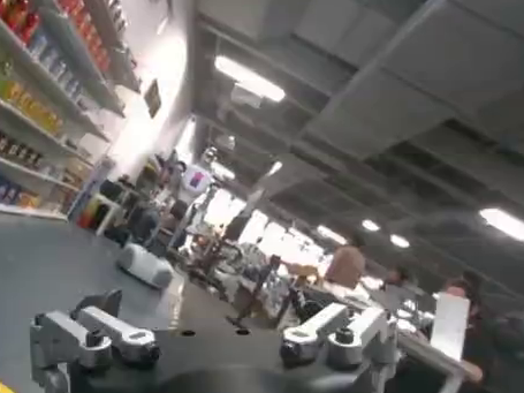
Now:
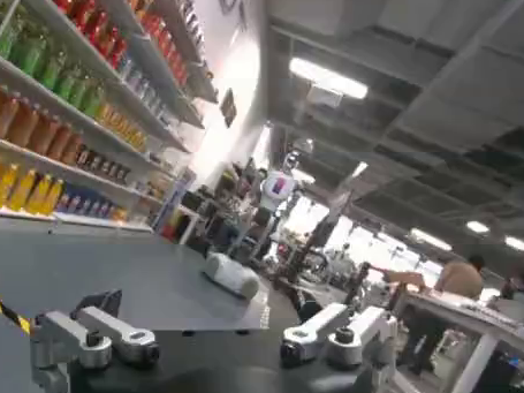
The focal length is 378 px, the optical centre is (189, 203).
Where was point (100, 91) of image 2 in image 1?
[8, 68]
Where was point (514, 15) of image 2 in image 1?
[403, 42]
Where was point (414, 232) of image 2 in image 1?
[319, 228]
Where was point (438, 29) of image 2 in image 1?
[346, 45]
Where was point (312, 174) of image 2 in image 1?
[233, 170]
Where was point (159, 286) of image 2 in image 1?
[67, 277]
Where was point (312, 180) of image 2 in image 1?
[232, 176]
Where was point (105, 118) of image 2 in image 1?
[13, 97]
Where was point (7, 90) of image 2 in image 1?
out of view
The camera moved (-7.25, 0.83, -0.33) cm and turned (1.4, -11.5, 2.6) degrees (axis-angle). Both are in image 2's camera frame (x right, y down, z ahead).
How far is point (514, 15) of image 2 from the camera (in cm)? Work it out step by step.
Match in image 1: (403, 42)
Lens distortion: small
With the camera's turn undone = (403, 42) rotated by (-1.4, 11.5, -2.6) degrees = (505, 17)
Disparity in x = 505 − 514 = -9 px, too small to triangulate
Depth by eye ≈ 329.0 cm
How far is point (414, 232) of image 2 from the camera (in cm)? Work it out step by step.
Match in image 1: (319, 228)
Lens distortion: small
With the camera's turn undone = (319, 228) rotated by (-1.4, 11.5, -2.6) degrees = (413, 232)
Disparity in x = 413 − 414 = -1 px, too small to triangulate
Depth by eye ≈ 770.0 cm
